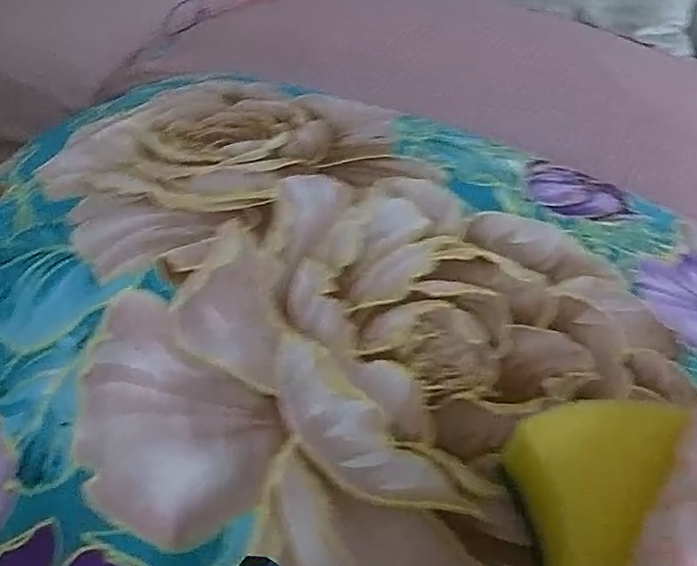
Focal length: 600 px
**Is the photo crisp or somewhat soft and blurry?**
Somewhat soft and blurry

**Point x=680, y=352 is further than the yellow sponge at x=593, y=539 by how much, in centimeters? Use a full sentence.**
Measured from the camera, point x=680, y=352 sits behind the yellow sponge at x=593, y=539 by 10.4cm.

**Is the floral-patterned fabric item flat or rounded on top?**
Rounded, bulging upward

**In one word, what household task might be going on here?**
Cleaning

